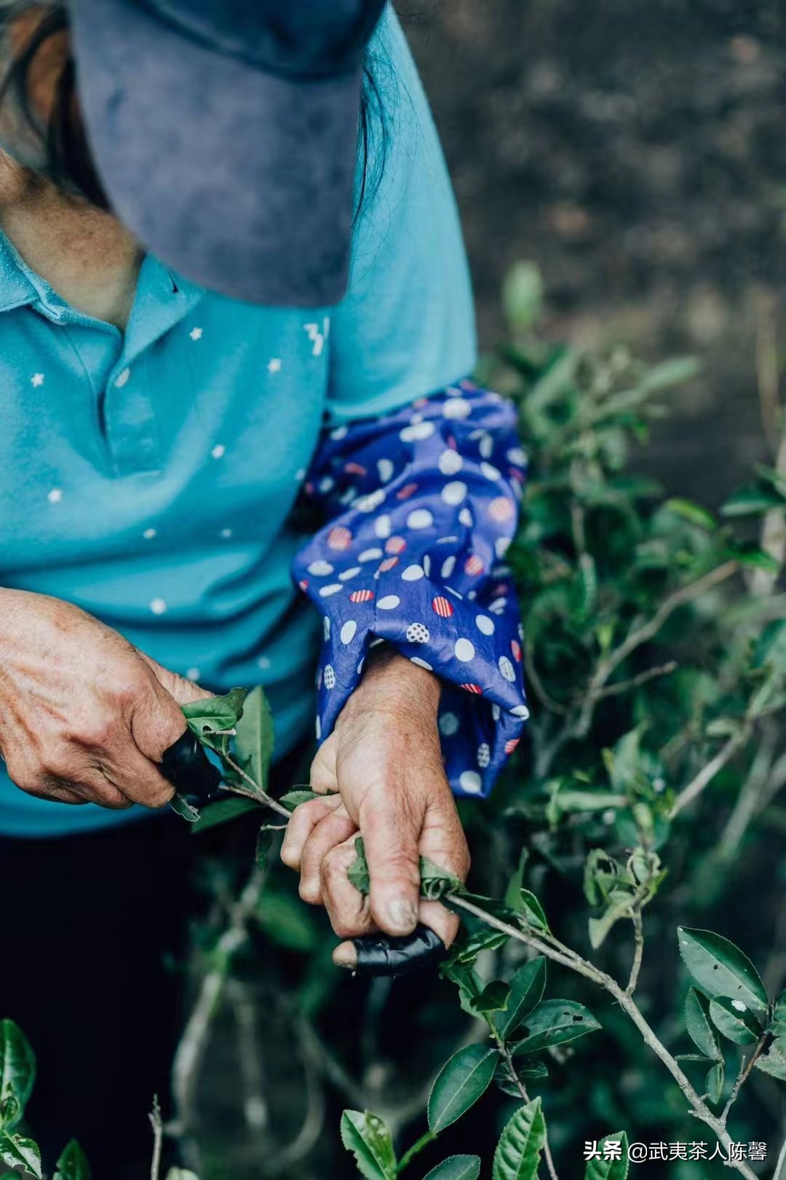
[INFO] depth gap the surface at (552, 714) vs the polka dot arm cover at pixel (424, 565) (centimeters): 16.4
[INFO] depth reading for the surface at (247, 414) (centimeters): 90.8
[INFO] the surface at (229, 496) depth (centimeters): 91.0
[INFO] camera-to-surface at (99, 575) distance (centimeters): 90.3
